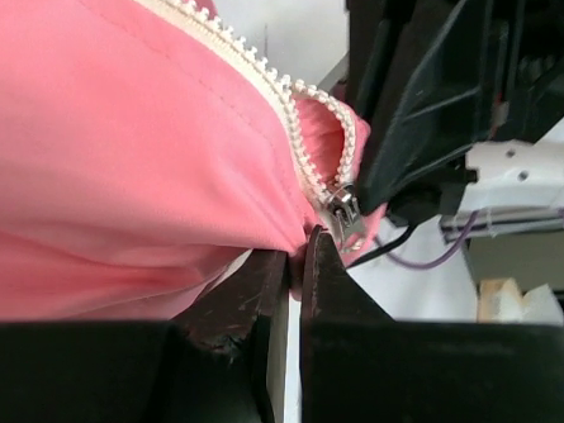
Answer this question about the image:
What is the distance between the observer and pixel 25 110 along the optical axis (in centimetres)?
11.0

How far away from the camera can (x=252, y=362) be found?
0.220 ft

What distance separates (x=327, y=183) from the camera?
0.154 metres

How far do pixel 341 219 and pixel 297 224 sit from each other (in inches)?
1.20

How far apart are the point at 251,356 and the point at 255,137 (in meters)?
0.067

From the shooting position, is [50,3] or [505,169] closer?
[50,3]

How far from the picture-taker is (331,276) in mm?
103

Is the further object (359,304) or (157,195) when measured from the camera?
(157,195)

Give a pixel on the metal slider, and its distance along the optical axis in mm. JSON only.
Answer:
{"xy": [342, 212], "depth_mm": 154}

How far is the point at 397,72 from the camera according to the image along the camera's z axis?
16.5cm

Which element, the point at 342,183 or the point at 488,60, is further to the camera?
the point at 488,60

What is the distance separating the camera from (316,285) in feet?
0.322

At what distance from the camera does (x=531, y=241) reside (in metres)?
3.319

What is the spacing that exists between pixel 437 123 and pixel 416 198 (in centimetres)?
21.8

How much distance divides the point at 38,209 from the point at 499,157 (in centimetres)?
36.7

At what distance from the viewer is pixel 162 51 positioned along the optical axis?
0.389 ft

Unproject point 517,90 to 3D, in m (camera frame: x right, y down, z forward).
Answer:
(0.140, -0.072, 0.282)

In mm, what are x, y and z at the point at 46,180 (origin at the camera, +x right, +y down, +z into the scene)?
(-52, -7, 114)
